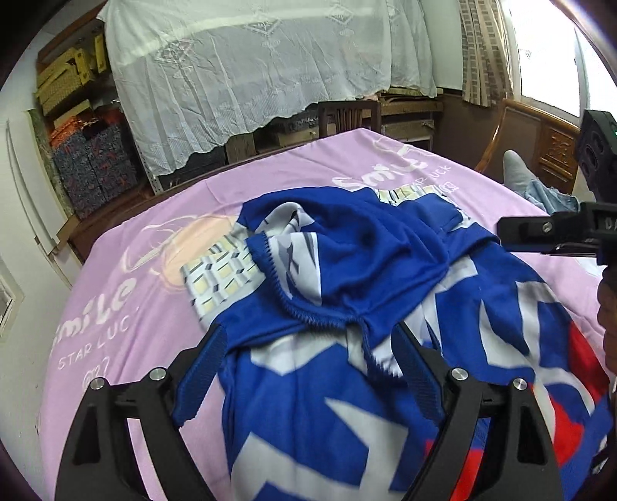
Distance of the point at column 296, row 199 from camera < 30 cm? -> Yes
Distance of the point at column 309, row 73 from camera < 40 cm? -> No
Distance of the point at column 248, row 444 from camera < 6 cm? -> No
Distance of the point at column 174, row 100 from camera < 50 cm? -> No
Distance of the point at column 201, row 285 from camera < 40 cm? -> Yes
Distance of the point at column 280, row 281 from camera < 14 cm? -> No
How far back from the lens is the point at column 210, row 123? (in cm) A rough figure will do. -> 91
